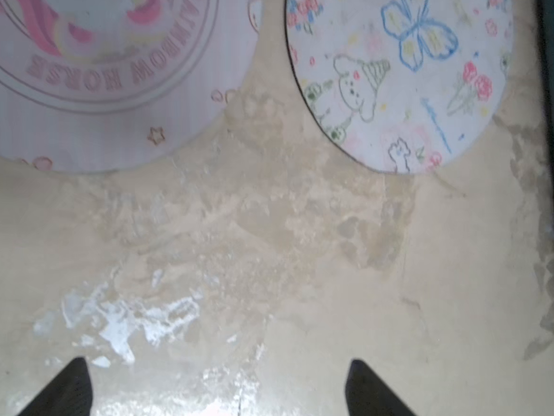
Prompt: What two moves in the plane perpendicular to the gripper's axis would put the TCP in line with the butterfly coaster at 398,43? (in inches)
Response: right by 4.0, then up by 3.1

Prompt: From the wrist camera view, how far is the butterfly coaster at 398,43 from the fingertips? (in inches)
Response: 7.8

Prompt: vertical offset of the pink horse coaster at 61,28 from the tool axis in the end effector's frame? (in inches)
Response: up by 3.4

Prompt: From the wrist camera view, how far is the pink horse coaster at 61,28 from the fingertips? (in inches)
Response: 5.9

